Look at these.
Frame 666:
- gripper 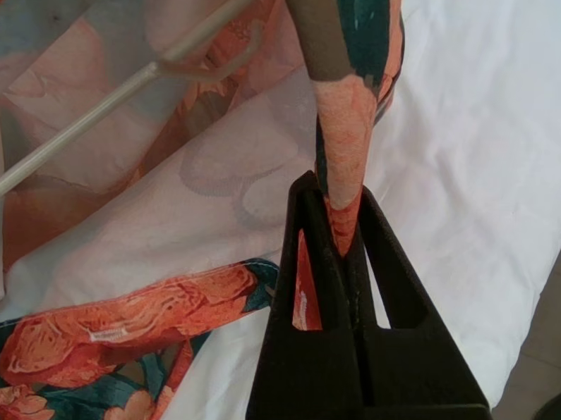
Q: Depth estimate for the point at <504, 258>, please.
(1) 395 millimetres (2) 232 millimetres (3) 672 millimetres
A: (1)
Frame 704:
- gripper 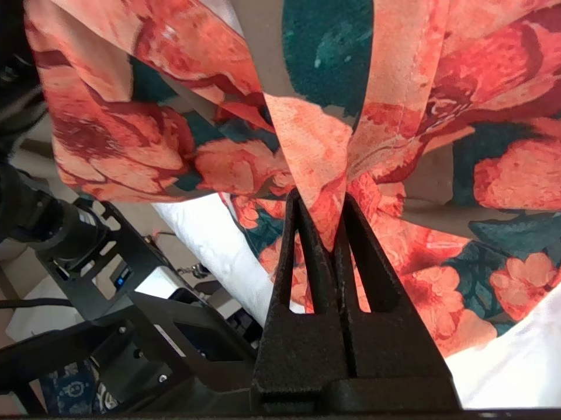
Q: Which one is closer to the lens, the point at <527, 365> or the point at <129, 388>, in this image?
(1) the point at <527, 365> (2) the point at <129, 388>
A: (2)
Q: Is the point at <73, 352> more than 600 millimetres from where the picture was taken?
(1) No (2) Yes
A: (1)
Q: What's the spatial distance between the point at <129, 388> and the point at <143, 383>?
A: 13 millimetres.
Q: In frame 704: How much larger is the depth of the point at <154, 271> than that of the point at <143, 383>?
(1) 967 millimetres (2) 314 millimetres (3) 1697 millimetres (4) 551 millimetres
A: (2)
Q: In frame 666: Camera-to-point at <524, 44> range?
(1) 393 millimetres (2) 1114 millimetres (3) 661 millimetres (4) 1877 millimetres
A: (1)
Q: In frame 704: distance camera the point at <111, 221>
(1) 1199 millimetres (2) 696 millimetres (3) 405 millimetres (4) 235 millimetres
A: (2)
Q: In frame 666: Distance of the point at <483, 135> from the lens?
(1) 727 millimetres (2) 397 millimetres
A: (2)
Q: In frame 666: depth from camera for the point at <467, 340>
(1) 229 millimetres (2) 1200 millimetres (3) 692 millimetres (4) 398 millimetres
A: (4)
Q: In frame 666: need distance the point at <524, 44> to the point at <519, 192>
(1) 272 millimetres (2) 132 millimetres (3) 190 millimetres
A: (2)
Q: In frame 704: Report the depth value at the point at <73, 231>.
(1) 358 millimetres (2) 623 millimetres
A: (2)
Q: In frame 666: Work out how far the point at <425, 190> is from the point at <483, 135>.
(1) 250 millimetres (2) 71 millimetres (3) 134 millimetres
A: (2)
